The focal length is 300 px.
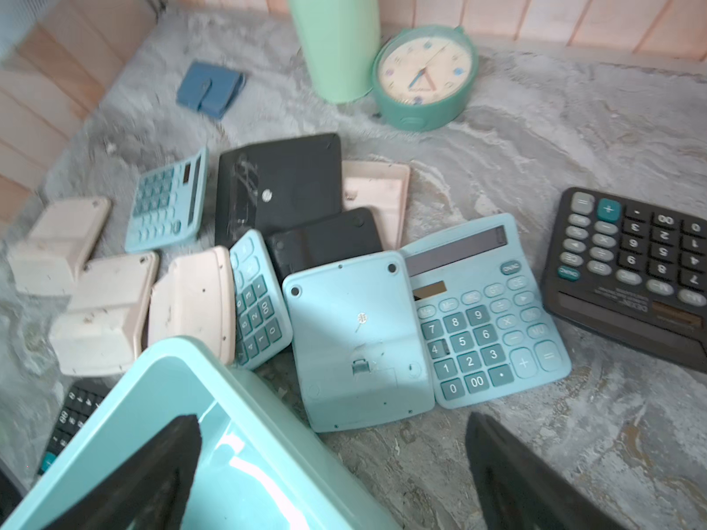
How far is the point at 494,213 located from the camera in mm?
337

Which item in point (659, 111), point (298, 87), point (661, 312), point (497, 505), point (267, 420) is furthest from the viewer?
point (298, 87)

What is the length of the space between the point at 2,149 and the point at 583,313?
2.799 ft

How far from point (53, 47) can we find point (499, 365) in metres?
0.826

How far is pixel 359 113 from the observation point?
40.9 cm

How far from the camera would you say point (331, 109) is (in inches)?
16.58

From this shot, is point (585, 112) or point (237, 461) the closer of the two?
point (237, 461)

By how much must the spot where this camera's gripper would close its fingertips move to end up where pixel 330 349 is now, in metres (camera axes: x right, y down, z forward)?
(-0.016, 0.020, 0.169)

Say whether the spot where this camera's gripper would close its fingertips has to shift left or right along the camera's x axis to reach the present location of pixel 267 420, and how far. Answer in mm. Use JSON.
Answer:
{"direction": "left", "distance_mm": 47}

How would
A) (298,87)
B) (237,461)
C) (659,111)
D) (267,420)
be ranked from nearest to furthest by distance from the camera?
(267,420)
(237,461)
(659,111)
(298,87)

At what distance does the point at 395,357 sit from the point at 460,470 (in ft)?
0.365

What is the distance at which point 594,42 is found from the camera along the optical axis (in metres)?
0.391

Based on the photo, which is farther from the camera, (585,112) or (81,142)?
(81,142)

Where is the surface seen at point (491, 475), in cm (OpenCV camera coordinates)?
(3.8, 5.5, 8.7)

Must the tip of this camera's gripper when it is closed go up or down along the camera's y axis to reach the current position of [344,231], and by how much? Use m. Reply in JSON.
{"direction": "up", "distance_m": 0.082}

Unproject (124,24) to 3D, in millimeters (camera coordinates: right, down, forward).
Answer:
(-465, -455, 564)

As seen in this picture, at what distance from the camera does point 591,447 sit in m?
0.262

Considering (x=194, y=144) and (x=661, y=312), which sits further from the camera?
(x=194, y=144)

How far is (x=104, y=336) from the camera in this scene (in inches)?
13.42

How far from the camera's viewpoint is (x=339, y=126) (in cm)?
40.8

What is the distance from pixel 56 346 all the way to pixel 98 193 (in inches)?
9.04

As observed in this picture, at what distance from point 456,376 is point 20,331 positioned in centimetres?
58.6

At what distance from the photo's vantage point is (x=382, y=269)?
280 millimetres

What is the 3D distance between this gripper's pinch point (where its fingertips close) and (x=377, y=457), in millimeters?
222

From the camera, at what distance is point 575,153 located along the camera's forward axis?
34.2 centimetres

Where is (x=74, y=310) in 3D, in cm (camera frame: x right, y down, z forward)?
(-36.1, 5.5, 36.0)

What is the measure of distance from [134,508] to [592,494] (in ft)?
1.083
